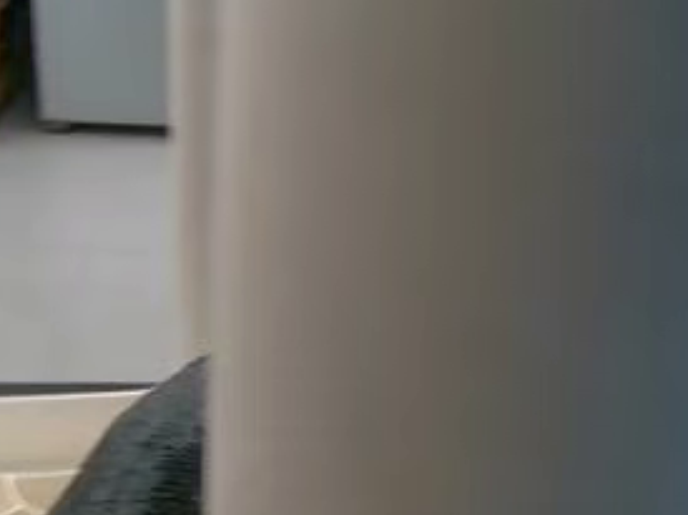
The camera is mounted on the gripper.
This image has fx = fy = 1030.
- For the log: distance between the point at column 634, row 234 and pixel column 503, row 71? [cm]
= 1.1
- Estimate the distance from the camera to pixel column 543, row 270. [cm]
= 5.6
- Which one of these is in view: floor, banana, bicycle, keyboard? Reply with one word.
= Floor
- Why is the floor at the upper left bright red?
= It isn't red; it's pale grey.
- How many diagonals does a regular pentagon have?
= A regular pentagon has five diagonals.
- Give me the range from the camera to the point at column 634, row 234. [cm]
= 5.4
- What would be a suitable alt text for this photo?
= A blurry, plain surface blocks most of the view, with a strip of indoor floor visible on the left.
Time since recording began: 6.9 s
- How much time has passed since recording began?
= 6.9 seconds have passed since recording began.
